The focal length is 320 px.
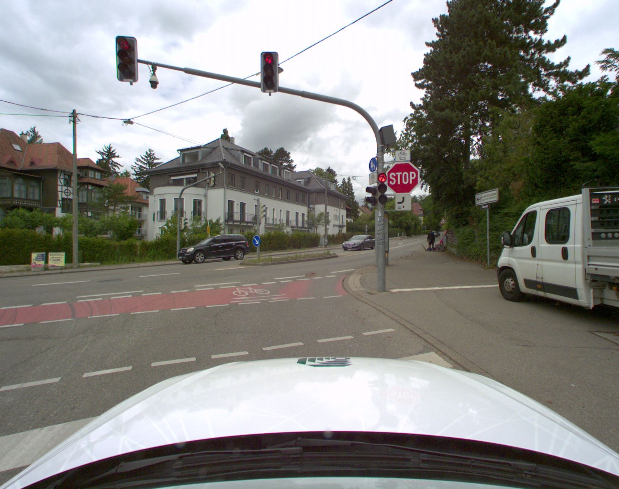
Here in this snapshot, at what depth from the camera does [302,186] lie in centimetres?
5135

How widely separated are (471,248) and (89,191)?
49000 mm

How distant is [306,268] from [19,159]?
50.3 m

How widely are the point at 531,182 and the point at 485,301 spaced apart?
6086 millimetres

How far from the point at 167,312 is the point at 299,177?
60768 mm

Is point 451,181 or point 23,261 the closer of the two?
point 451,181

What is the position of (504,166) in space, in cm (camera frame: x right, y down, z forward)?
(805, -316, 1304)

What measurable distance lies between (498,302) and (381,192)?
380 cm

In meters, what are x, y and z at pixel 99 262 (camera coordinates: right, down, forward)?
(-14.55, 1.22, 23.04)

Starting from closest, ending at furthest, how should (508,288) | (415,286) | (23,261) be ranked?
1. (508,288)
2. (415,286)
3. (23,261)

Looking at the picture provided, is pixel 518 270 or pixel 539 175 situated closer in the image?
pixel 518 270

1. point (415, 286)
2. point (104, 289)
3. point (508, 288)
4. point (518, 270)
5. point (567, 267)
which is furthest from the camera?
point (104, 289)

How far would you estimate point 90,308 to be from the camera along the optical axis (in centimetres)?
738

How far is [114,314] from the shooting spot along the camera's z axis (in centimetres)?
658

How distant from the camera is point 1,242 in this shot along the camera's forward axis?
20395 millimetres

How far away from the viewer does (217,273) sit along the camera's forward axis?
43.8ft

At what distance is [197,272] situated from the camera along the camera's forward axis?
14153 millimetres

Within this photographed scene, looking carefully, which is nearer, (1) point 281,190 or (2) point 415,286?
(2) point 415,286

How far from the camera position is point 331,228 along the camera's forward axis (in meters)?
61.9

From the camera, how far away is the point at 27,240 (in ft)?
68.9

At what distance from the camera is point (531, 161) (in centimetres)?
1071

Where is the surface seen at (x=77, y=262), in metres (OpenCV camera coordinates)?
(-14.91, 1.11, 21.45)

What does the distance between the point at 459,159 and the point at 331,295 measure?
15.1 metres
